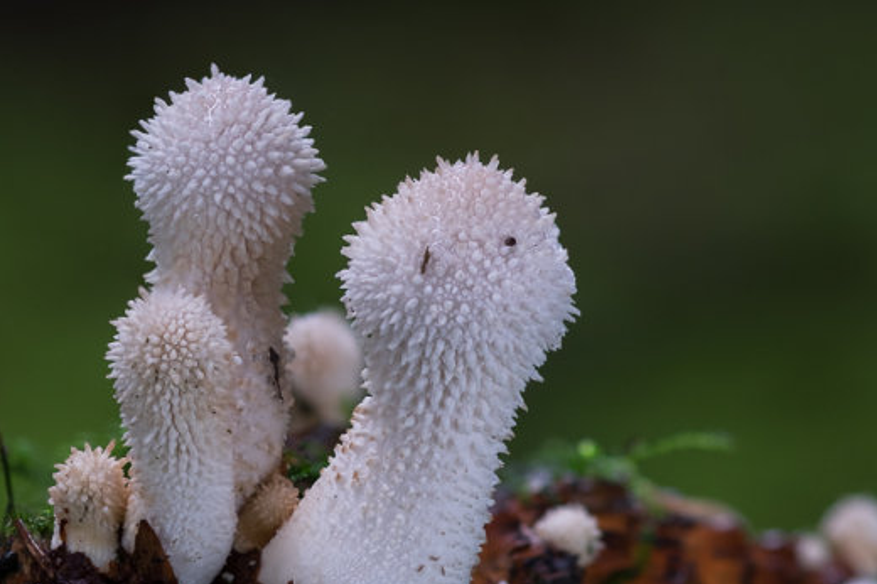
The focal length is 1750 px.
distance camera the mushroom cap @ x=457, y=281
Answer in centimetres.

13.0 centimetres

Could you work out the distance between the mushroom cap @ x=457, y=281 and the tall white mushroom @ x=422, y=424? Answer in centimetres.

1.2 centimetres

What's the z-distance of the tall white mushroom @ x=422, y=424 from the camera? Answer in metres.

0.136 metres

